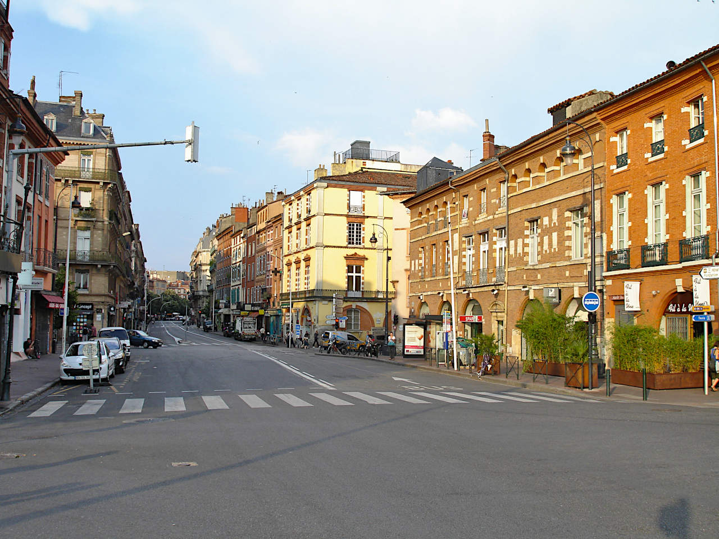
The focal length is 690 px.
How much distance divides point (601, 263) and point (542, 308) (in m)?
3.62

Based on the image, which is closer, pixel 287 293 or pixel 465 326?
pixel 465 326

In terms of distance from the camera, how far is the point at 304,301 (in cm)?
6869

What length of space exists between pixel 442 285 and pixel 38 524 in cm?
3824

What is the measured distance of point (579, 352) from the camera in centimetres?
2361

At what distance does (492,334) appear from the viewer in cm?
3075

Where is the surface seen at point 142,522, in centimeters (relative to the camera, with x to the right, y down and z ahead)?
(-212, 248, 672)

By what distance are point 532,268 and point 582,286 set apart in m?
4.27

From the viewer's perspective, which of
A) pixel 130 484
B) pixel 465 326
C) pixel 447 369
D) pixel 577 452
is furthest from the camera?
pixel 465 326

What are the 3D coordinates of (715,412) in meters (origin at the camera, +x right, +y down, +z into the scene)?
(8.62, 3.47, 16.59)

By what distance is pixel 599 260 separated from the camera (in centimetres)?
2866

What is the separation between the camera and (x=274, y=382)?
25.0m

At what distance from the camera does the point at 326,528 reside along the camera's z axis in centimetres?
649

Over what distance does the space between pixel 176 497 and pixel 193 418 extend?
7.35 metres

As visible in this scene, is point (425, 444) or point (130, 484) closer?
point (130, 484)

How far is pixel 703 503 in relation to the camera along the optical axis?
7477 mm

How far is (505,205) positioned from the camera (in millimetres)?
36500

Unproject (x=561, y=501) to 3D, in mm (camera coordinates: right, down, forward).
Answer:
(2234, 2569, 7590)

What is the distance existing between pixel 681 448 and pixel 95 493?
28.7 feet

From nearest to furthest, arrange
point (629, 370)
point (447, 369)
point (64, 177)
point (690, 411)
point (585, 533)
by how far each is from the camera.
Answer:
point (585, 533), point (690, 411), point (629, 370), point (447, 369), point (64, 177)

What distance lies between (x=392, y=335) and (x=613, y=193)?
20279 mm

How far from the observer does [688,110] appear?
2422 centimetres
